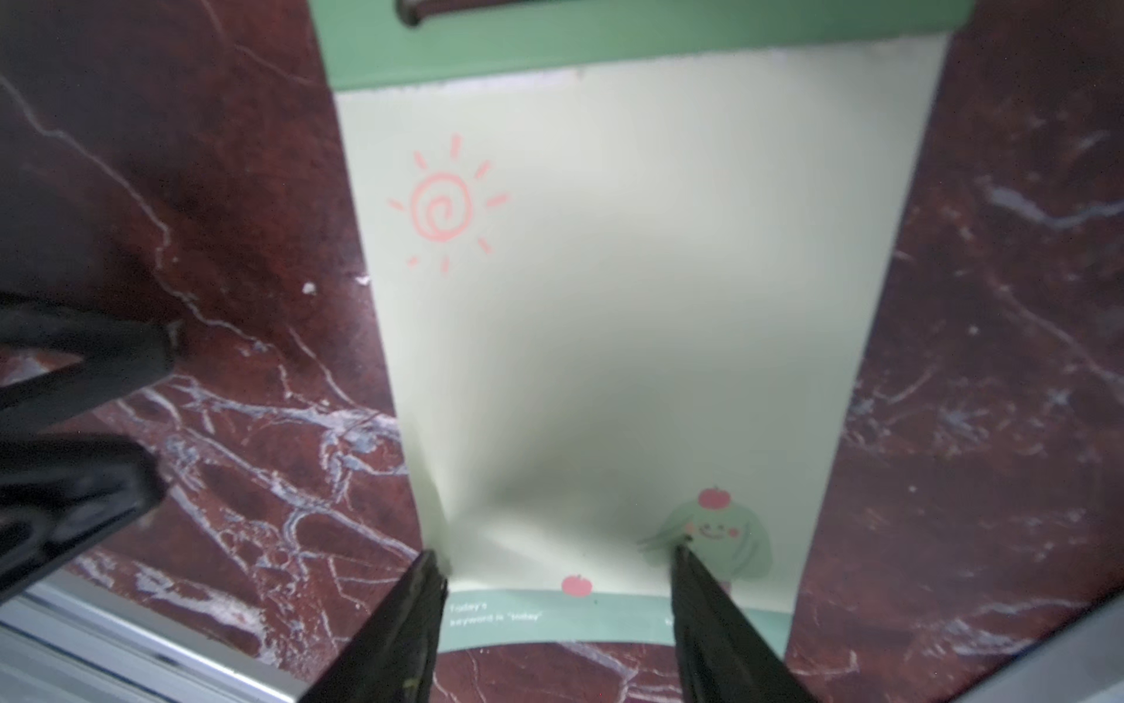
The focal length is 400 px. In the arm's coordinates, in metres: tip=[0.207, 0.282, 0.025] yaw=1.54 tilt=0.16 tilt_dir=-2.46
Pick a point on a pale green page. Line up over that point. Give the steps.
Pale green page: pixel (556, 267)
Spot straight below the gripper: (556, 562)
Error right in the picture ~ 0.000 m
Error up in the picture ~ 0.068 m
Picture right, in the arm's axes = (cos(yaw), sin(yaw)) = (cos(1.54), sin(1.54)) = (0.031, 1.000)
Picture up, in the arm's axes = (-sin(yaw), cos(yaw)) = (-1.000, 0.031)
Move = error right * picture right + error up * picture up = 0.000 * (0.031, 1.000) + 0.068 * (-1.000, 0.031) = (-0.068, 0.002) m
Target = tip + move = (0.207, 0.282) + (-0.068, 0.002) = (0.139, 0.284) m
Distance to move = sqrt((-0.068)**2 + 0.002**2) = 0.068 m
Lined up before moving (within 0.02 m)? 0.068 >= 0.02, so no
